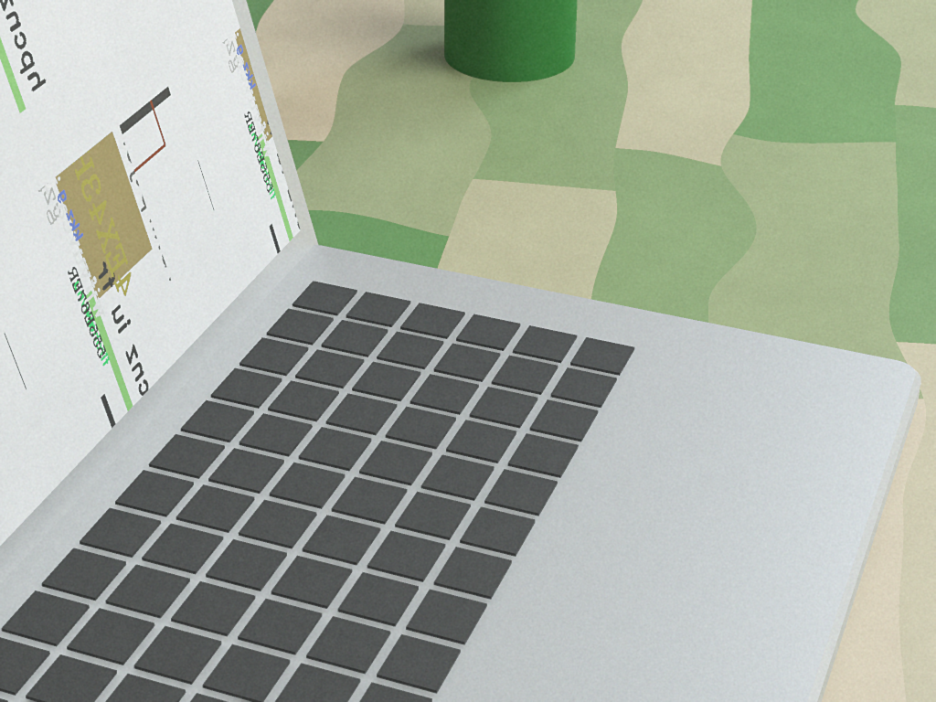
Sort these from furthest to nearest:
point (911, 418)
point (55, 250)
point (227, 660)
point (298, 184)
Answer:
point (298, 184)
point (911, 418)
point (55, 250)
point (227, 660)

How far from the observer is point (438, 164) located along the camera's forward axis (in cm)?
72.5

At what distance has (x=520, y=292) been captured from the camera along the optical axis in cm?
62.0

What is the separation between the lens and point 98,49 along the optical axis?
53.5cm

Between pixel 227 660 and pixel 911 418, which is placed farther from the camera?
pixel 911 418

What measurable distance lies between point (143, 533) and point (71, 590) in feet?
0.094

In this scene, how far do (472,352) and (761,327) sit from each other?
104mm

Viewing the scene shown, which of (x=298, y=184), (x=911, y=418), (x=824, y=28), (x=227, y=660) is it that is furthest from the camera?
(x=824, y=28)

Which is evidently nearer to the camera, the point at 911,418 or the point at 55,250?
the point at 55,250

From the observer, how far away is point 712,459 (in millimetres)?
542

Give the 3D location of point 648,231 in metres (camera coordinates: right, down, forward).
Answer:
(0.065, -0.043, 0.681)

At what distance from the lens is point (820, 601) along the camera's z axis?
489 millimetres

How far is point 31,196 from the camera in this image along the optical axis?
507 millimetres

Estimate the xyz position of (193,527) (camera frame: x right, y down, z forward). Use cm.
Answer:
(-7.5, 4.8, 51.3)

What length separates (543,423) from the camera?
1.820 ft

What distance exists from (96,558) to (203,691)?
6.0 cm

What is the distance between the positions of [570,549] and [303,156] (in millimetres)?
273

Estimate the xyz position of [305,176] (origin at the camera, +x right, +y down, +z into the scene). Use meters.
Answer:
(-0.062, -0.066, 0.715)

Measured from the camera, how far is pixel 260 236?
2.013ft

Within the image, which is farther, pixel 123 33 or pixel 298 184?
pixel 298 184

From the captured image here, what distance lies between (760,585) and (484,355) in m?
0.131

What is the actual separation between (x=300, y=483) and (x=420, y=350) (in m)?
0.077

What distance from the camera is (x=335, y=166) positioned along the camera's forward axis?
0.722 m
